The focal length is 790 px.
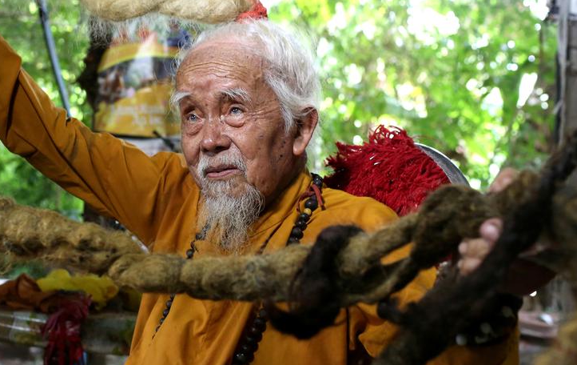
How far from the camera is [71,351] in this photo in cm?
290

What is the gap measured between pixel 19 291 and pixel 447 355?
2.26 m

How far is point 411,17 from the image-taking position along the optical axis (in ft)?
29.8

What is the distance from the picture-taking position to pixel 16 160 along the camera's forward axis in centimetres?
1010

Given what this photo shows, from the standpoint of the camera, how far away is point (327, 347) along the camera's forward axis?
159 centimetres

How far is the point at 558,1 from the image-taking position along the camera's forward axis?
157 inches

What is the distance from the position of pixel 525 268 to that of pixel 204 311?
76 centimetres

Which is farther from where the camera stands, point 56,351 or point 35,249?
point 56,351

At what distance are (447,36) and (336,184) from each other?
6011mm

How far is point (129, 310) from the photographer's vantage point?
3153 mm

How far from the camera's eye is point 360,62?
28.7ft

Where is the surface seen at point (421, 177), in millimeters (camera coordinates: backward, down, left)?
(-2098, -15, -344)

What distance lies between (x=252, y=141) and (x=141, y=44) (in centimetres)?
206

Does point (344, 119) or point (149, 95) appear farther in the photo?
point (344, 119)

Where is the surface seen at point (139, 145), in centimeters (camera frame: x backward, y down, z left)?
(-368, -17, 70)

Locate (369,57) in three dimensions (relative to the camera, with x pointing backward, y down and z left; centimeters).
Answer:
(-874, -137, -89)

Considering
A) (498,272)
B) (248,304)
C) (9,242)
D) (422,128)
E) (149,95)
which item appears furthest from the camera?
(422,128)

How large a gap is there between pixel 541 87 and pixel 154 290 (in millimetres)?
5207

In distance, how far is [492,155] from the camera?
22.3 feet

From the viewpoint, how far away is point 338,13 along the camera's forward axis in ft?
30.1

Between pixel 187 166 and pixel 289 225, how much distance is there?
1.06 ft

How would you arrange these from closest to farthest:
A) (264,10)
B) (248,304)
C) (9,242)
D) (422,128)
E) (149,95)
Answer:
(9,242), (248,304), (264,10), (149,95), (422,128)

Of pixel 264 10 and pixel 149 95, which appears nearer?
pixel 264 10
